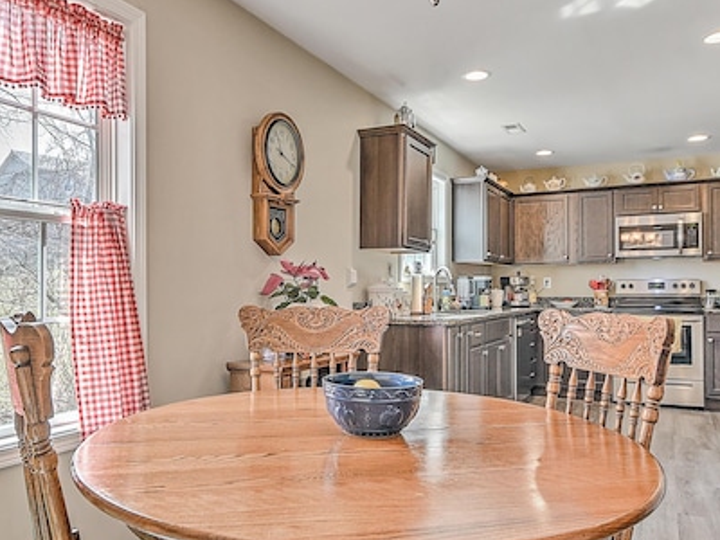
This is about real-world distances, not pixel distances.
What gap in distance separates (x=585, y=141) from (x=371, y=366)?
4549 mm

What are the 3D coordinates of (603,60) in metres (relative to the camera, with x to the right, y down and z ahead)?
(1.46, -1.26, 3.84)

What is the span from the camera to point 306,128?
3.73m

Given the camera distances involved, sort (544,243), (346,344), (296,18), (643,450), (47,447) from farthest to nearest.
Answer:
1. (544,243)
2. (296,18)
3. (346,344)
4. (643,450)
5. (47,447)

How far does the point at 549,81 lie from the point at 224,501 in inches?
155

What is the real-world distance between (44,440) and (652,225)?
6684 mm

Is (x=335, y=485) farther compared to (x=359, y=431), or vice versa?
(x=359, y=431)

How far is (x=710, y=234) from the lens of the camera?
20.8 ft

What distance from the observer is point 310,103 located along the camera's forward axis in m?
3.78

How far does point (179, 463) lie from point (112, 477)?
130mm

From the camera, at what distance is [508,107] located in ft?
15.8

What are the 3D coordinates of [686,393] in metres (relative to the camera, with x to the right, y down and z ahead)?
(3.12, 1.18, 6.02)

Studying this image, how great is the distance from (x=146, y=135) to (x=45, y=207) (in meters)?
0.53

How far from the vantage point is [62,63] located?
7.22 ft

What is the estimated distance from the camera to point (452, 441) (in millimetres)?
1344

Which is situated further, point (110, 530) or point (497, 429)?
point (110, 530)

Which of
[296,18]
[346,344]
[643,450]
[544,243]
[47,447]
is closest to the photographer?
[47,447]

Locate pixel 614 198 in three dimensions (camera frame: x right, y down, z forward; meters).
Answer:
(2.70, -0.75, 6.74)

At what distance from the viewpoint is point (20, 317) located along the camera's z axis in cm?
116

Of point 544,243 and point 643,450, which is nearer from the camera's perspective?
point 643,450

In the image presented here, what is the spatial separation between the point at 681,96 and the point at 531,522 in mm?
4527

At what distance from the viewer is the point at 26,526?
79.2 inches

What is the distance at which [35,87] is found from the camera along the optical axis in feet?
6.98
